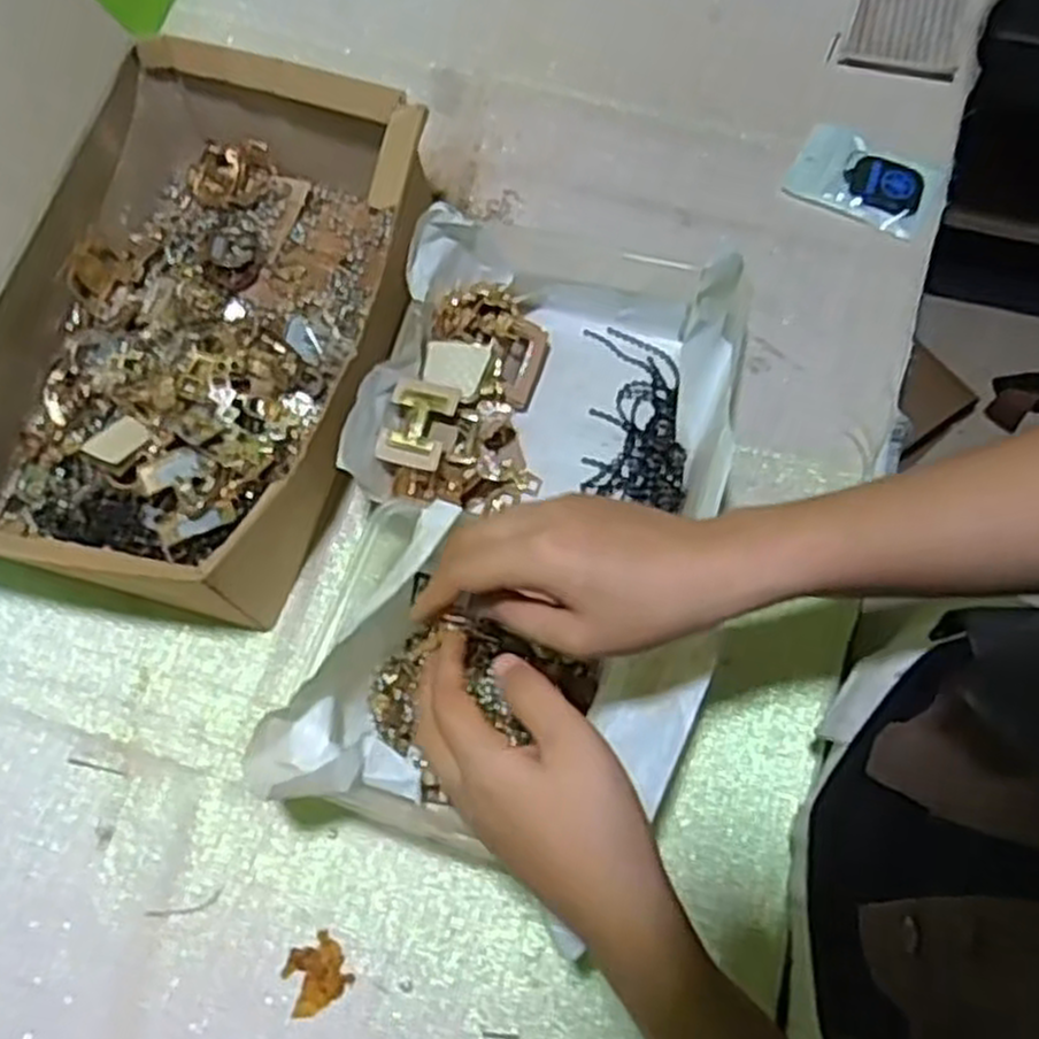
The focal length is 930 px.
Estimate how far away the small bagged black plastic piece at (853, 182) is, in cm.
64.9
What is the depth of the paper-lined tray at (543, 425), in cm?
52.7
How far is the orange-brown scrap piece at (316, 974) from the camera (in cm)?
49.8
